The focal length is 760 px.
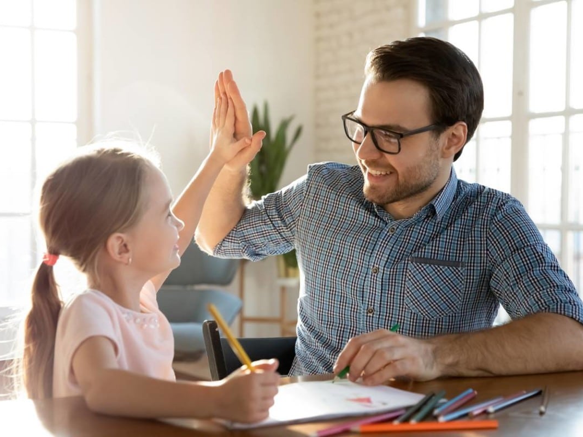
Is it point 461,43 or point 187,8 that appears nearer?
point 461,43

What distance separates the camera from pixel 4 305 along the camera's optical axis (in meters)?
4.97

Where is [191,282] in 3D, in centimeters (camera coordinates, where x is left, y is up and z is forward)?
(66, -42, 503)

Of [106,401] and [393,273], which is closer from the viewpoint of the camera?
[106,401]

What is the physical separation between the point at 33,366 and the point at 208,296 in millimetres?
3450

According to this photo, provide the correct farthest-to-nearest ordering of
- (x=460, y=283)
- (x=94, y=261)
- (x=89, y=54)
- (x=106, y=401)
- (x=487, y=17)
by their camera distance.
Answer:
(x=89, y=54), (x=487, y=17), (x=460, y=283), (x=94, y=261), (x=106, y=401)

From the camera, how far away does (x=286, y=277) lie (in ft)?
17.9

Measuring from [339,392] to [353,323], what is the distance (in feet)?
2.44

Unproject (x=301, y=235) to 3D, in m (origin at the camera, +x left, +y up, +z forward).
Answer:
(-0.03, -0.05, 2.24)

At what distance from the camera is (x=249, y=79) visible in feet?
18.5

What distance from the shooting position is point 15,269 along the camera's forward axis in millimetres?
4994

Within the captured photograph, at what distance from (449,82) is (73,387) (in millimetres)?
1268

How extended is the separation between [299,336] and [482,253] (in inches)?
22.6

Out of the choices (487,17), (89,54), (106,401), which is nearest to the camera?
(106,401)

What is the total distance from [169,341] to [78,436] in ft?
1.41

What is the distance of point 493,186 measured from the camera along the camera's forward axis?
4.34m

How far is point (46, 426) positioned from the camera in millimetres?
1102

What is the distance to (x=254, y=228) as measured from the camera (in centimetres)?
229

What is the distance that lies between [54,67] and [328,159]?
2.03m

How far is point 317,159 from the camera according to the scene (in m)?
5.81

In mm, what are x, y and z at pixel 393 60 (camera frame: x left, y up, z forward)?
(-270, 419, 2028)

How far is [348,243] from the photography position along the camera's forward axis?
2104 millimetres

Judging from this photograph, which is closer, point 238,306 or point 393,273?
point 393,273
